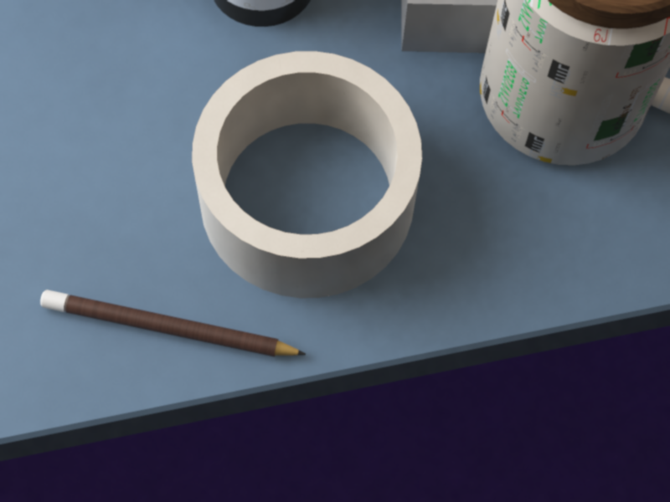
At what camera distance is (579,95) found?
0.57 metres

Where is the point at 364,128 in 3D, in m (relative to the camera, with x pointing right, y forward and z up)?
(0.013, 0.627, 0.055)

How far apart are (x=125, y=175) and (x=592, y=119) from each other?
21.0 centimetres

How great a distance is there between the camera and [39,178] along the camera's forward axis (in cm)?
63.2

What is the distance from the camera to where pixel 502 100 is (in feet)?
2.01

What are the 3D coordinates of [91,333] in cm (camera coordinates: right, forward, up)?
(-10.6, 60.5, -3.6)

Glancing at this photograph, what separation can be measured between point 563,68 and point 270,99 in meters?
0.13

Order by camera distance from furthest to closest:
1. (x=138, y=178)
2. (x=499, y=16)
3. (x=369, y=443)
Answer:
(x=369, y=443) > (x=138, y=178) > (x=499, y=16)

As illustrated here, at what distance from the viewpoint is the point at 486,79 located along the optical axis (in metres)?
0.63

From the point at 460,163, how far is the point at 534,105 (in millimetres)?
58

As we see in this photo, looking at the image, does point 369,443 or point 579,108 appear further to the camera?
point 369,443

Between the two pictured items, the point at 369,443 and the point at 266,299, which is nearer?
the point at 266,299

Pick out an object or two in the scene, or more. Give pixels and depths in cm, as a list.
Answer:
- pen (167,325): 59.8 cm

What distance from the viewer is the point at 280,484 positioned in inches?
50.19

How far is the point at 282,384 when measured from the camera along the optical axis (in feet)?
1.96

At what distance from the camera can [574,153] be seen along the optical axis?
2.036 feet

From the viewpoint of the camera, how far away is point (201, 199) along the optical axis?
1.920 ft

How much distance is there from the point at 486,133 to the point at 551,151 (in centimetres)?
3.6
